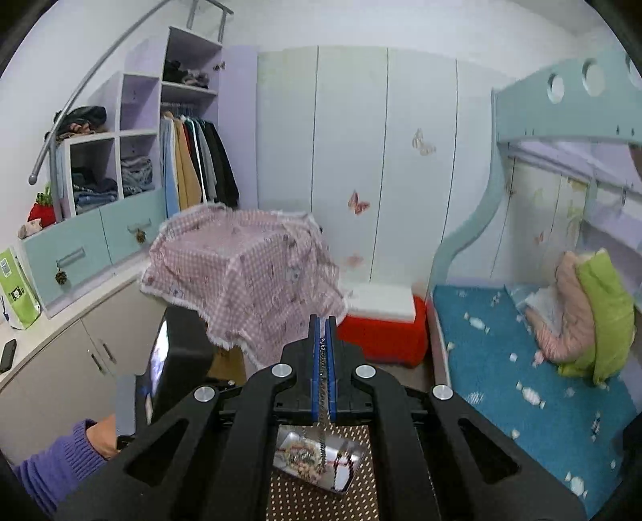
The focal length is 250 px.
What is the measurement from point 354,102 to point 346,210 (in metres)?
0.634

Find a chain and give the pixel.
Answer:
(321,385)

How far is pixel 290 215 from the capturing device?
1237mm

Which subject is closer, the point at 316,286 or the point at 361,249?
the point at 316,286

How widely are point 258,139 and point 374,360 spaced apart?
1504 mm

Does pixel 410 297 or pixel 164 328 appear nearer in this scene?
pixel 164 328

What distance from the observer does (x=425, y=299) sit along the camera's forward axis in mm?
1483

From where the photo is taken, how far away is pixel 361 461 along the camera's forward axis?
1.032ft

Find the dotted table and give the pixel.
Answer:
(321, 501)

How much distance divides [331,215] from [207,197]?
28.23 inches

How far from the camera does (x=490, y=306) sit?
1170 millimetres

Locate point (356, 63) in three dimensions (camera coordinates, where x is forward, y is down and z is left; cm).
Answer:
(104.8, -110.4, -20.0)

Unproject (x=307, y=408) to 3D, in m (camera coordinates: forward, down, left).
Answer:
(0.066, 0.045, 0.004)

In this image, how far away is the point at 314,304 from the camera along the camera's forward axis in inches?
49.01

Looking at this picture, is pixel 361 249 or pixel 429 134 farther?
pixel 361 249

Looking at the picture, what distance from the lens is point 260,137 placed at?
4.393 feet

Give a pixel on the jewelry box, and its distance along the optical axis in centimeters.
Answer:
[317,461], 31.5 centimeters

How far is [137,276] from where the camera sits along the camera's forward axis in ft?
2.649

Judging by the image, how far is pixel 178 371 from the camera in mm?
109

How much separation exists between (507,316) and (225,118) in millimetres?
2002
